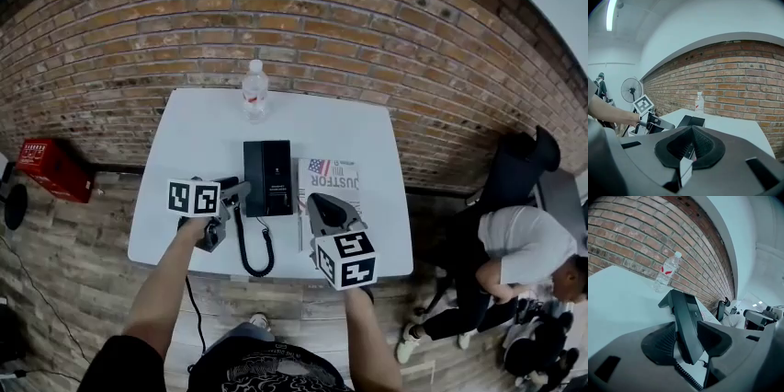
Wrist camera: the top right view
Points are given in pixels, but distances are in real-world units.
(1) I'd like to know the distance between the spot at (658, 79) and the spot at (682, 79). No need to be exact. Reply in plain English.
Solution: Around 685mm, point to point.
(2) Report the depth value at the spot at (682, 79). No need to be exact. Reply in plain English.
Solution: Its depth is about 705mm.
(3) what is distance of the spot at (658, 79) to the camera
No need to be exact. Reply in plain English.
Solution: 1119mm from the camera.
(4) Give an estimate of the distance between the spot at (707, 134) and the spot at (717, 115). No need to be exact. Reply in plain English.
Solution: Straight line: 502mm.
